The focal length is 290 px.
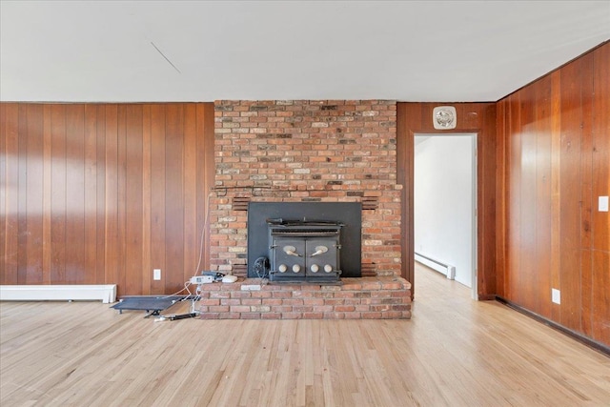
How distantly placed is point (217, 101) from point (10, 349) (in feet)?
9.49

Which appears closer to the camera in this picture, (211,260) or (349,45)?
(349,45)

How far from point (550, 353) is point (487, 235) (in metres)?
1.47

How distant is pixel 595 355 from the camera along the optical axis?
2176mm

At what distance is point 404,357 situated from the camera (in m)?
2.15

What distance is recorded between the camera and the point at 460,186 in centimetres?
424

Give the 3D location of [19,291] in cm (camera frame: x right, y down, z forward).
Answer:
(-335, 103, 343)

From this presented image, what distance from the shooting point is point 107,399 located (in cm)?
170

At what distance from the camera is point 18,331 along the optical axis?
2.65m

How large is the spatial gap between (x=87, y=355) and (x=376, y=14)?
3.16 meters

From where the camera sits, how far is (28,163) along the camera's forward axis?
3.51 m

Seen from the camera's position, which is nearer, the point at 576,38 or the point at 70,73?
the point at 576,38

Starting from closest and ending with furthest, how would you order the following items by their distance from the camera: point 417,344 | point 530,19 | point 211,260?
point 530,19
point 417,344
point 211,260

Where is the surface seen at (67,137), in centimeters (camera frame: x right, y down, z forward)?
(-286, -79, 351)

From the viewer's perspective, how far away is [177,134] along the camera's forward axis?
11.5ft

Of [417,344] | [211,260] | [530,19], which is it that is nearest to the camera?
[530,19]

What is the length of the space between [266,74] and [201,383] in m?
2.49

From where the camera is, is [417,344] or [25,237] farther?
[25,237]

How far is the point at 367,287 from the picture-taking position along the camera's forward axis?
296cm

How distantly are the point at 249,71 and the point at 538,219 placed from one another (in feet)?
10.1

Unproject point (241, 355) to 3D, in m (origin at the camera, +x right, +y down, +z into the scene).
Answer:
(-0.48, 1.14, 2.21)

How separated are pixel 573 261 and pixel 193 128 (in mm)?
3993

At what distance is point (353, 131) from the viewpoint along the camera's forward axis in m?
3.37
